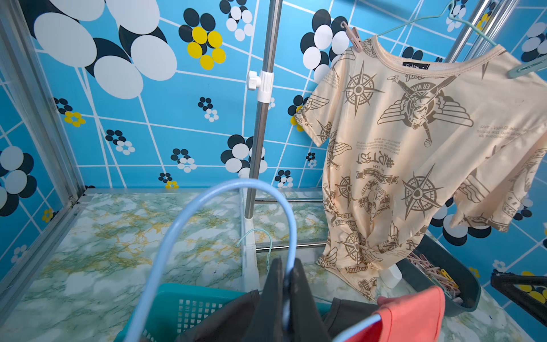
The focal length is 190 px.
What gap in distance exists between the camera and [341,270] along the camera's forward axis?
20.54 inches

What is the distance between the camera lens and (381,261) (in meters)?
0.49

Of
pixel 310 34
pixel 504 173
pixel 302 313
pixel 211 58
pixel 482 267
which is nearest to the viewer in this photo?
pixel 302 313

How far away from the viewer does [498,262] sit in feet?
2.03

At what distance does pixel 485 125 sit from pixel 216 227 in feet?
2.03

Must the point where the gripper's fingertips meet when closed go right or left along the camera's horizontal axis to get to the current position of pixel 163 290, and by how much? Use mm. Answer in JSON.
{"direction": "left", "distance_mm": 191}

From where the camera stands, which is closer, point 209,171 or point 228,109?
point 228,109

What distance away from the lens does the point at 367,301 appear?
48.0 cm

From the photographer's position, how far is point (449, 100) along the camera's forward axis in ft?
1.18

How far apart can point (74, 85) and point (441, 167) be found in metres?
0.81

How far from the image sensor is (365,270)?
52.5 cm

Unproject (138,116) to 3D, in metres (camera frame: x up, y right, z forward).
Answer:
(0.110, -0.384, 0.508)

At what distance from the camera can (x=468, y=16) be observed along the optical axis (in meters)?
0.61

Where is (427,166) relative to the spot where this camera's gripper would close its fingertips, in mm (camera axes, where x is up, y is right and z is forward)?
(40, 300, 303)

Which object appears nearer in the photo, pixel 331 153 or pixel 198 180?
pixel 331 153

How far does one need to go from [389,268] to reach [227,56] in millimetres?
680

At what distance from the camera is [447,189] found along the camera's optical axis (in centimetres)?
36.1

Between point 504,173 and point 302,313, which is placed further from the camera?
point 504,173

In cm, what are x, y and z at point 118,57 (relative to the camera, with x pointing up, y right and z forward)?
(21.9, -37.4, 43.3)

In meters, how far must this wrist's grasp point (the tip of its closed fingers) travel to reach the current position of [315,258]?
0.50

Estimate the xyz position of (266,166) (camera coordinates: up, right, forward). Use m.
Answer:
(-0.018, -0.058, 0.712)

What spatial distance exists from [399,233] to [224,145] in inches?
21.00

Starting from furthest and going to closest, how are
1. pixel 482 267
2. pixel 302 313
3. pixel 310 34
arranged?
pixel 482 267 > pixel 310 34 > pixel 302 313

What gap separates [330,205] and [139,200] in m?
0.57

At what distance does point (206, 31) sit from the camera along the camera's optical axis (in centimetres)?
45.5

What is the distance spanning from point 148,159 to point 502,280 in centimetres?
82.3

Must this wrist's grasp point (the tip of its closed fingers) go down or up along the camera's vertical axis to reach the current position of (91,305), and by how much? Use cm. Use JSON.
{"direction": "down", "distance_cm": 19.9}
